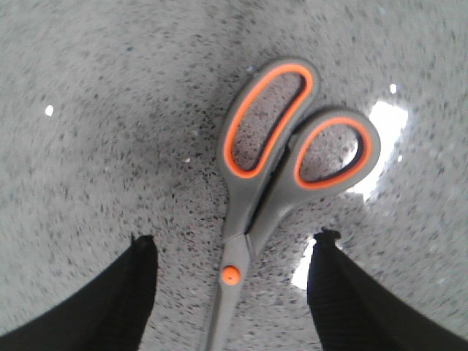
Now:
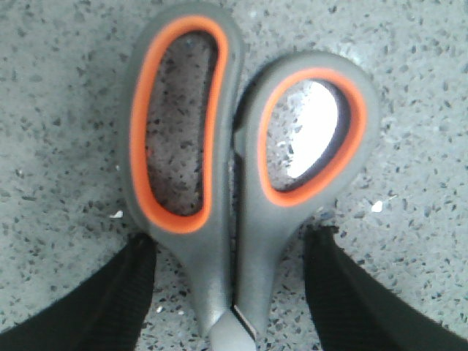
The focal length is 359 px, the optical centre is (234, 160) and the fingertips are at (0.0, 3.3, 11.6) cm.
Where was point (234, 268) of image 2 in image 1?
[254, 210]
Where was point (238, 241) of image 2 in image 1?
[265, 194]
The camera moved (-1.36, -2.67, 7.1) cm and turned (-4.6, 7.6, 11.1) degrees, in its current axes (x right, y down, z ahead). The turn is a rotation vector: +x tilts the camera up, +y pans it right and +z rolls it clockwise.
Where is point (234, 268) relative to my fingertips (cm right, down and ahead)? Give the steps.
Same point in image 1: (254, 210)
Lens distortion: small
With the camera's turn undone = (254, 210) rotated by (4.6, -7.6, -11.1) degrees = (213, 181)
Shift in y = 181 - 268 = -87 px
Pixels from centre = 181 - 160 = 21 px
Depth = (focal length * move down - pixels from centre * move ahead) / shift = (359 * (-2.67) - 21 * 7.1) / (-87) = (-958.53 - 149.1) / (-87) = -1107.63 / (-87) = 12.7 cm
Right of the camera = (x - centre x) * depth / focal length = (234 - 234) * 12.7 / 359 = 0.0 cm
Down from the camera = (y - centre y) * depth / focal length = (268 - 160) * 12.7 / 359 = 3.8 cm
Offset = (right, down, depth) - fingertips = (0.0, 3.8, 12.7) - (0.0, 3.3, 11.6) = (0.0, 0.5, 1.1) cm
Would closing now pinch that exact spot? maybe
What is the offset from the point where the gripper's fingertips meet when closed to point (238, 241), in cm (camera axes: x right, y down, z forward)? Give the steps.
Same point in image 1: (265, 194)
Lens distortion: small
With the camera's turn undone = (265, 194) rotated by (4.6, -7.6, -11.1) degrees = (221, 163)
Shift in y = 163 - 241 = -78 px
Pixels from centre = 163 - 160 = 3 px
Depth = (focal length * move down - pixels from centre * move ahead) / shift = (359 * (-2.67) - 3 * 7.1) / (-78) = (-958.53 - 21.3) / (-78) = -979.83 / (-78) = 12.6 cm
Right of the camera = (x - centre x) * depth / focal length = (238 - 234) * 12.6 / 359 = 0.1 cm
Down from the camera = (y - centre y) * depth / focal length = (241 - 160) * 12.6 / 359 = 2.8 cm
Offset = (right, down, depth) - fingertips = (0.1, 2.8, 12.6) - (0.0, 3.3, 11.6) = (0.1, -0.5, 1.0) cm
Would closing now pinch that exact spot? maybe
